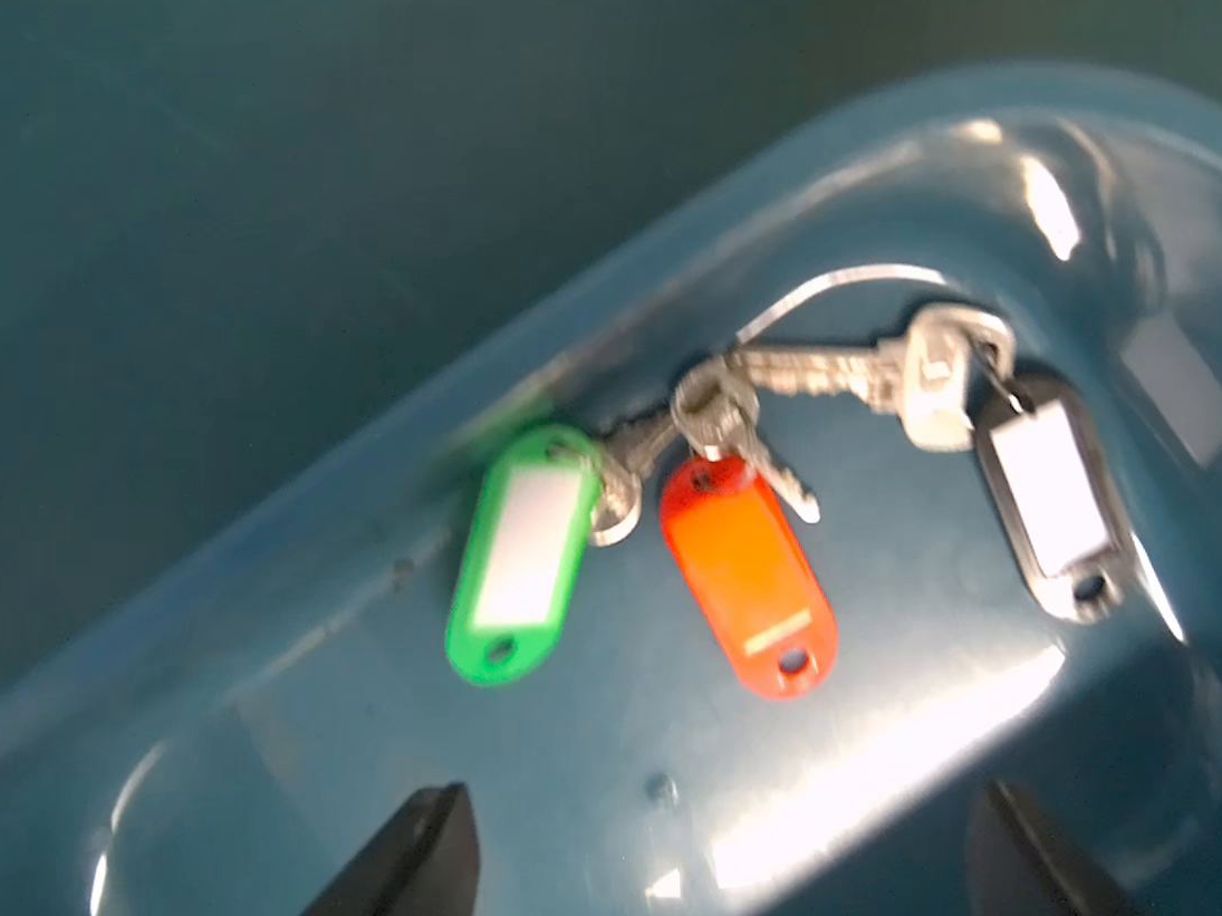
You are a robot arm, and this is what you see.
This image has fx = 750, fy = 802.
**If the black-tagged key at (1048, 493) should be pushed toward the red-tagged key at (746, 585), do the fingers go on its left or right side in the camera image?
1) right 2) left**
1

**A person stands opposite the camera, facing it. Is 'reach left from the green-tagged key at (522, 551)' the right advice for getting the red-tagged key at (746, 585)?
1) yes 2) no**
1

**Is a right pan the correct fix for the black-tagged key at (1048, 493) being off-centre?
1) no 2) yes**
2

